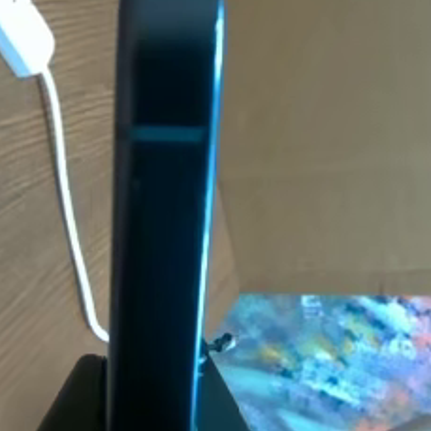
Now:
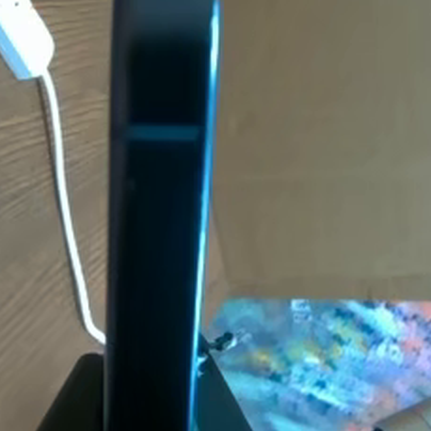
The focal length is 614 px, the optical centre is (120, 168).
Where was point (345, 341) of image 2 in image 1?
[357, 337]
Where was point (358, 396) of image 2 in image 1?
[370, 392]
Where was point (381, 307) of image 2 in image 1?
[393, 302]
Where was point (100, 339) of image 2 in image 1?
[104, 339]
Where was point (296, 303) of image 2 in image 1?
[306, 299]
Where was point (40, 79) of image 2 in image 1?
[40, 77]
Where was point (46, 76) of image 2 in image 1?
[46, 73]
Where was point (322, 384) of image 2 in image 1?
[334, 381]
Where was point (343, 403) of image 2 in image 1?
[355, 399]
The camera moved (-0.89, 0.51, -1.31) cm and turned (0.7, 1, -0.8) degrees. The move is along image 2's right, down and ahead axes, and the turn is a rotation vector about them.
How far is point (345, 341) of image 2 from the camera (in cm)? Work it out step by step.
In image 1: (357, 337)
Lens distortion: small
Corrected for the turn = (357, 337) rotated by (-0.7, -1, 0.8) degrees = (343, 347)
Parallax in y = 347 − 341 = 6 px, too small to triangulate
Estimated depth ≈ 105.6 cm
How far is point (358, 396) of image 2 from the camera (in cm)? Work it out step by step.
In image 1: (370, 392)
Lens distortion: small
Corrected for the turn = (370, 392) rotated by (-0.7, -1, 0.8) degrees = (356, 402)
Parallax in y = 402 − 396 = 6 px, too small to triangulate
Estimated depth ≈ 107.5 cm
